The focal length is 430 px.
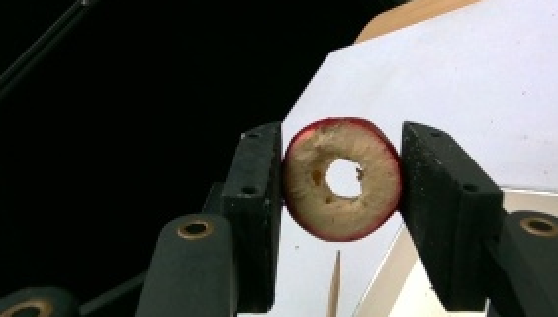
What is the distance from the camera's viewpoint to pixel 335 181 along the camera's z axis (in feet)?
1.31

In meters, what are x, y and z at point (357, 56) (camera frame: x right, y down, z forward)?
(0.104, -0.135, 0.556)

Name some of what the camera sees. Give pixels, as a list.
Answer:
- cored fruit ring [343,179]

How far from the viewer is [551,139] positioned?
0.24m

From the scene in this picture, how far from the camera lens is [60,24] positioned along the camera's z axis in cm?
103.3

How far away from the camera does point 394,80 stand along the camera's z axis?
43.6cm

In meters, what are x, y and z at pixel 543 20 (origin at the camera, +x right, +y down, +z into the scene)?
(0.203, -0.105, 0.310)

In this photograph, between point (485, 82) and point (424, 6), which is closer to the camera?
point (485, 82)

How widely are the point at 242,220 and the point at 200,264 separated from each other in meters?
0.01

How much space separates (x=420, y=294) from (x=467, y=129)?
0.416 ft

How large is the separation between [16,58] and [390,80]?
3.082ft

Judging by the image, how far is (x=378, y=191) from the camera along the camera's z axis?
8.8cm

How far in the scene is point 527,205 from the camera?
213 millimetres

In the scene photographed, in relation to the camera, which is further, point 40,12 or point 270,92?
point 270,92

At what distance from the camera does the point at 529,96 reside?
0.28m

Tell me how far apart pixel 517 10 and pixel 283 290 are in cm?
30.3

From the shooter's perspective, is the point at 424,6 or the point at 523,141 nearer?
the point at 523,141

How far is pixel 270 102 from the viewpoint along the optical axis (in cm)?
126.9
